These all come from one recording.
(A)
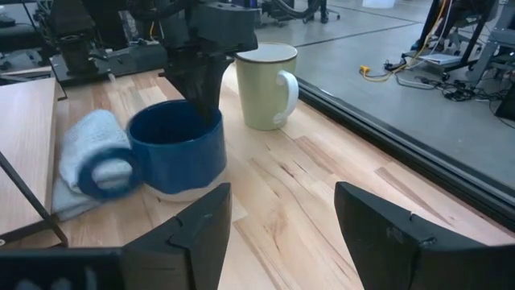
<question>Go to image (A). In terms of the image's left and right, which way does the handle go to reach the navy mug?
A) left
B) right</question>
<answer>B</answer>
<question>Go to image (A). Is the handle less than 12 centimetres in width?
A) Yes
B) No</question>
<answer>A</answer>
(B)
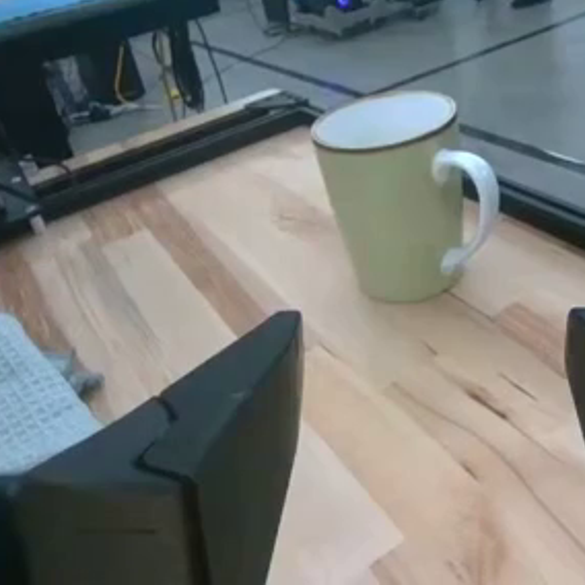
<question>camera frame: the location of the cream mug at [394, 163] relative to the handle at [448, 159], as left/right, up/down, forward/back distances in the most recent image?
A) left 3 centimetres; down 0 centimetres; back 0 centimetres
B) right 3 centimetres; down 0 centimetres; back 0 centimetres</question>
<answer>A</answer>
